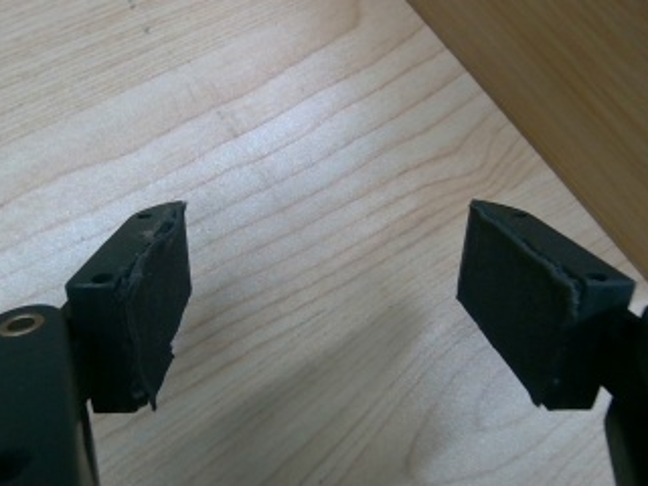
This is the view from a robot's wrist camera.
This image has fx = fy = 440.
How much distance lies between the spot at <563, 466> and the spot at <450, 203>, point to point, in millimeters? 72 millimetres.
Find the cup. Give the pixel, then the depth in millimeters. Not in the image.
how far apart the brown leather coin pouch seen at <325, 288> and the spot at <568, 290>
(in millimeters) No brown leather coin pouch in view.
